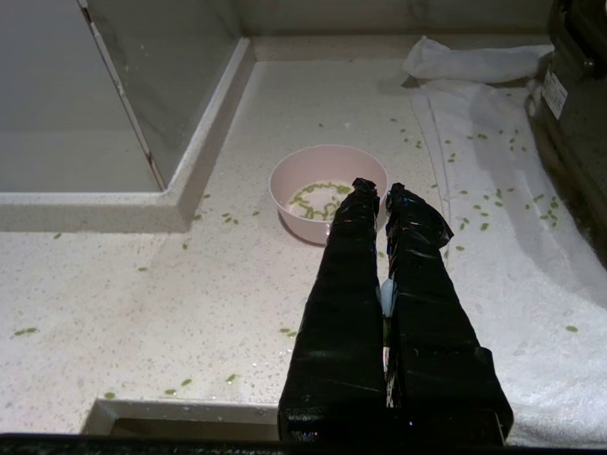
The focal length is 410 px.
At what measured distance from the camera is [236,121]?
575 millimetres

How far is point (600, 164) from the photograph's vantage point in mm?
337

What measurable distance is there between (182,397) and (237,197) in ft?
0.72

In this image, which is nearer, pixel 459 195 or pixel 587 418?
pixel 587 418

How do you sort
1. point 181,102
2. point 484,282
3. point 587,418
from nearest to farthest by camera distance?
1. point 587,418
2. point 484,282
3. point 181,102

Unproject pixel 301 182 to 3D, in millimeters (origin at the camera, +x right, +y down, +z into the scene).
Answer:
(-1, -50, 464)

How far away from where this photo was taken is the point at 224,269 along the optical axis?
401mm

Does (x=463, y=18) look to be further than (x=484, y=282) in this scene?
Yes

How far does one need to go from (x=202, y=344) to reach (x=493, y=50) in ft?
1.83

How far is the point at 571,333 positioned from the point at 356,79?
467 millimetres

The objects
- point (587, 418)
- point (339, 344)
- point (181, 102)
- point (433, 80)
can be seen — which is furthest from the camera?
point (433, 80)

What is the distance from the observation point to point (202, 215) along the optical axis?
0.45 m

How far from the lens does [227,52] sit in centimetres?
60.5

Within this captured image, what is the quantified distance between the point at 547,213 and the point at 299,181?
0.27 m

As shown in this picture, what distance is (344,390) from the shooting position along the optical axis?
7.2cm

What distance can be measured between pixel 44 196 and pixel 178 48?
0.664 feet

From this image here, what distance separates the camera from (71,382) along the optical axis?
0.34m

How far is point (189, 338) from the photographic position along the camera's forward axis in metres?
0.35

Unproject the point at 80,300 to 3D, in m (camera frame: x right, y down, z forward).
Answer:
(-0.201, 0.066, 0.389)

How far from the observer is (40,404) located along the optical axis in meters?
0.33

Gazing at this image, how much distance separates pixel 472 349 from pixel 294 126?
512 mm

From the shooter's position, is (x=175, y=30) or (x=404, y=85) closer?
(x=175, y=30)

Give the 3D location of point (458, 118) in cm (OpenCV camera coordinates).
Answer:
(20.8, -14.7, 53.9)
